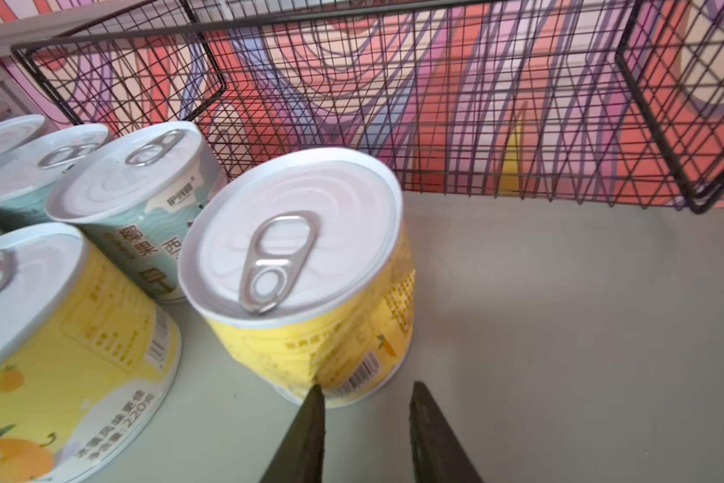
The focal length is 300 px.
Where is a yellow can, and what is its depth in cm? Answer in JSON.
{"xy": [297, 272], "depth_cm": 8.2}
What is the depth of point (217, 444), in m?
0.12
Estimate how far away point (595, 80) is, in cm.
27.1
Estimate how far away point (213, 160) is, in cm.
16.0
